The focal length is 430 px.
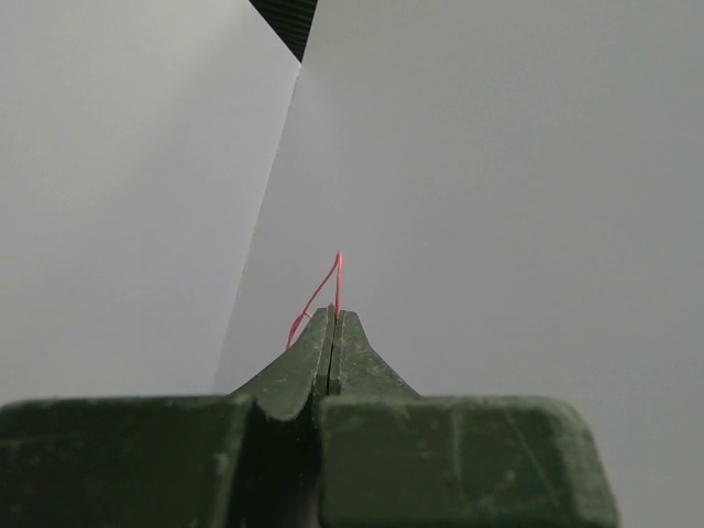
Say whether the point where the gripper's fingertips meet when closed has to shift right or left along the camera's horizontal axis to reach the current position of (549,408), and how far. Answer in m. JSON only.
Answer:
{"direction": "right", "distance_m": 0.021}

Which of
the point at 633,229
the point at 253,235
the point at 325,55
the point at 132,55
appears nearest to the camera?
the point at 132,55

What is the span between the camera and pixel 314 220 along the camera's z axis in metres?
0.68

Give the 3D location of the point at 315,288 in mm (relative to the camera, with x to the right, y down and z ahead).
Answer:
(-64, 30, 688)

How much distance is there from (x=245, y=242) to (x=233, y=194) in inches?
3.80

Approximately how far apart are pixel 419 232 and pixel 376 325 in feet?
0.52

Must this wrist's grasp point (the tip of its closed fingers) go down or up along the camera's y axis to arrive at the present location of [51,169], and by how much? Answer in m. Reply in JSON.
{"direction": "up", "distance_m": 0.101}

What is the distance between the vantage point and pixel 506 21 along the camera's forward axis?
0.57 m

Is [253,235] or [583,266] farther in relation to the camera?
[253,235]

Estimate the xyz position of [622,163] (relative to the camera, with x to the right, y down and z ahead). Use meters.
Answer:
(0.346, -0.138, 0.553)

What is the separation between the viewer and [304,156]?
0.67m

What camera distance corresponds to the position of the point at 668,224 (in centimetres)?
54.2

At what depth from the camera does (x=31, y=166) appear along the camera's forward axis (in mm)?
345

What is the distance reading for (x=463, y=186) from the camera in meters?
0.61

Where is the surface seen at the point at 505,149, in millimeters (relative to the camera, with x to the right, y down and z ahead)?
(205, -166, 586)

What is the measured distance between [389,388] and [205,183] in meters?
0.53

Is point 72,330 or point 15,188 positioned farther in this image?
point 72,330

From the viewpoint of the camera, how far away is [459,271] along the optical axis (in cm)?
62.6

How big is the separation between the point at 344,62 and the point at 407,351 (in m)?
0.45

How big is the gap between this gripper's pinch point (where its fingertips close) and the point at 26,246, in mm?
336

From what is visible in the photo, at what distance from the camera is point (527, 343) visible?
601mm

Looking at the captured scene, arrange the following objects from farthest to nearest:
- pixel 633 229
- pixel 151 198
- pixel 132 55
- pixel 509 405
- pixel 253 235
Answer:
pixel 253 235 → pixel 633 229 → pixel 151 198 → pixel 132 55 → pixel 509 405

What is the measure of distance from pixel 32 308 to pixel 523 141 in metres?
0.59

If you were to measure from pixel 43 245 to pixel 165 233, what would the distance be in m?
0.15

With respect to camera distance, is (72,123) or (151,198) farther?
(151,198)

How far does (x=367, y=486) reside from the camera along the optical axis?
0.100 ft

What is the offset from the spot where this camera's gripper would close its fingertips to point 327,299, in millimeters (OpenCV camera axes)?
(-39, 31, 534)
